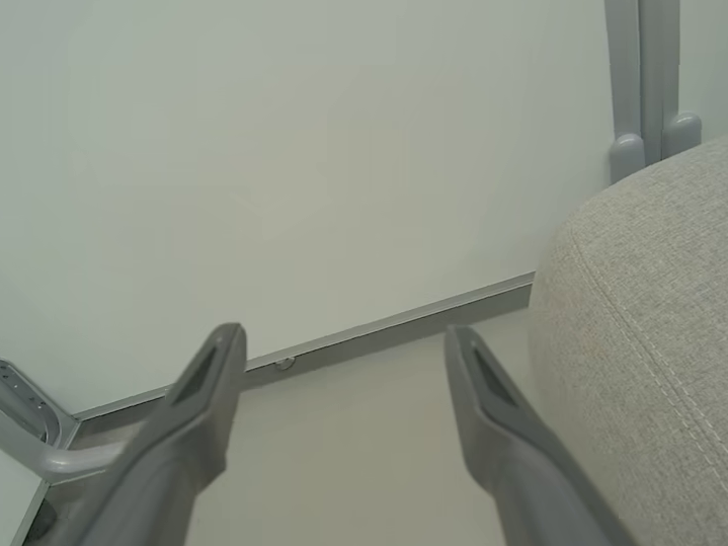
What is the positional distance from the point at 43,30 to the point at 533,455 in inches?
24.63

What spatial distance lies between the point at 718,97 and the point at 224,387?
70.5 cm

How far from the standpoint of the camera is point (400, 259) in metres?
0.696

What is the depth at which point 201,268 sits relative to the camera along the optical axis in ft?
2.236

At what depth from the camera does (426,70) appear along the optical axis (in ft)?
1.837

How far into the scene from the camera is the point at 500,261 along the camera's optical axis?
2.326 ft

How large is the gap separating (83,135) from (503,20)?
0.486 m

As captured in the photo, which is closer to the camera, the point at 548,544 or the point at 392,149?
the point at 548,544

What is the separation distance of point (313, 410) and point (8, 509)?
0.458 metres

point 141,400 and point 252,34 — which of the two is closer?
point 252,34

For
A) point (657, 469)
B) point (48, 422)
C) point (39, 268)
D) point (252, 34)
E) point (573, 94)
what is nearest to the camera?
point (657, 469)

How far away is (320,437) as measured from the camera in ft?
2.327

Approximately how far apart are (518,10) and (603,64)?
0.118 meters

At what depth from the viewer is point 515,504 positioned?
72 millimetres

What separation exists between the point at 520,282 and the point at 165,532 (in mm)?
709

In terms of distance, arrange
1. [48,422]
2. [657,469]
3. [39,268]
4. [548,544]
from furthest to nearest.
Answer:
[48,422] > [39,268] > [657,469] > [548,544]

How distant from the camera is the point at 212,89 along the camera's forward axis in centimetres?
55.1

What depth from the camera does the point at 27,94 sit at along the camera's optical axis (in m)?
0.533

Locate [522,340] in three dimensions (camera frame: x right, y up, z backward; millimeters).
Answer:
(228, -99, -727)

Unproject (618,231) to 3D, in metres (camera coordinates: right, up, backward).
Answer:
(0.164, 0.026, -0.334)

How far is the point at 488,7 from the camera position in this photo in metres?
0.531

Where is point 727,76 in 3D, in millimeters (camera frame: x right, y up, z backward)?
(408, 221, -586)

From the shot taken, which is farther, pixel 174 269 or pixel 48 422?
pixel 48 422
